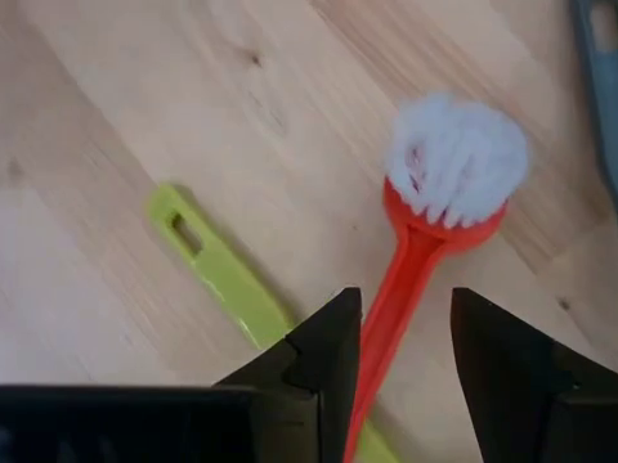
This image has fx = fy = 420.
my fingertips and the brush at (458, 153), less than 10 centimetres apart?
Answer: yes
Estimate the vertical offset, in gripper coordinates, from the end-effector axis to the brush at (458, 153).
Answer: up 3.5 centimetres
